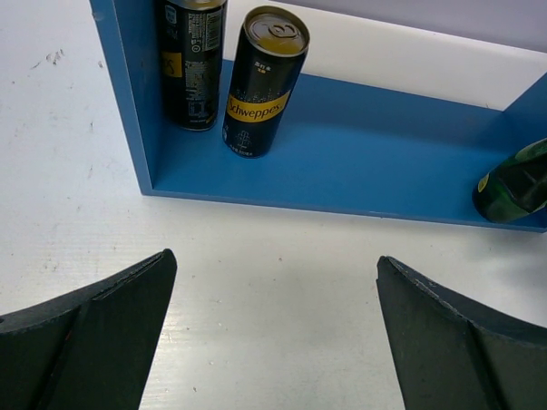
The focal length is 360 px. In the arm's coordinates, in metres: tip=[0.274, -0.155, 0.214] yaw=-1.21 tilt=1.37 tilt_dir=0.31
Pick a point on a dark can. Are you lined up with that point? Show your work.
Dark can: at (275, 38)
Where the gripper would land if lowered straight down: (223, 338)
Offset right in the image ~ 0.001 m
Offset up in the image ~ 0.196 m
Image right, in the arm's axes = (cos(yaw), sin(yaw)) = (cos(-1.21), sin(-1.21)) = (0.353, -0.936)
Image up, in the arm's axes = (-sin(yaw), cos(yaw)) = (0.936, 0.353)
Move = offset right * image right + offset up * image up = 0.001 * (0.353, -0.936) + 0.196 * (0.936, 0.353) = (0.184, 0.068) m
New position = tip + move = (0.274, -0.155) + (0.184, 0.068) = (0.458, -0.087) m
Length of the move = sqrt(0.184**2 + 0.068**2) = 0.196 m
Lined up (within 0.02 m)? 0.196 >= 0.02, so no
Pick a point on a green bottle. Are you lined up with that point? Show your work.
Green bottle: at (542, 171)
Where the gripper would land if lowered straight down: (223, 338)
Offset right in the image ~ 0.259 m
Offset up in the image ~ 0.137 m
Image right, in the arm's axes = (cos(yaw), sin(yaw)) = (cos(-1.21), sin(-1.21)) = (0.353, -0.936)
Image up, in the arm's axes = (-sin(yaw), cos(yaw)) = (0.936, 0.353)
Move = offset right * image right + offset up * image up = 0.259 * (0.353, -0.936) + 0.137 * (0.936, 0.353) = (0.220, -0.194) m
New position = tip + move = (0.274, -0.155) + (0.220, -0.194) = (0.494, -0.349) m
Length of the move = sqrt(0.220**2 + (-0.194)**2) = 0.293 m
Lined up (within 0.02 m)? 0.293 >= 0.02, so no
